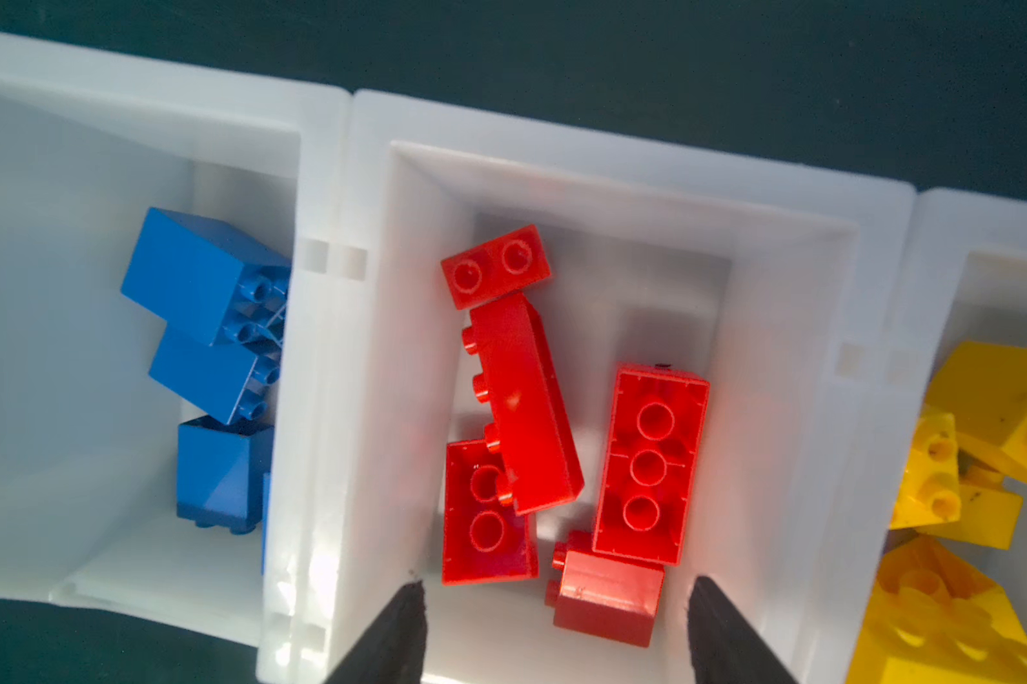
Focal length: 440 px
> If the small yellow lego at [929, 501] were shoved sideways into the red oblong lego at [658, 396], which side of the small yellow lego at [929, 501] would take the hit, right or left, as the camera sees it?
left
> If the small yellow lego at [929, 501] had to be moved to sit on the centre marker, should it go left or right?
left
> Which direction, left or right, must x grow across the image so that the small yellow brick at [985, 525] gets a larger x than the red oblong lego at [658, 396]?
right
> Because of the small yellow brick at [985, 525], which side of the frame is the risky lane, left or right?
right
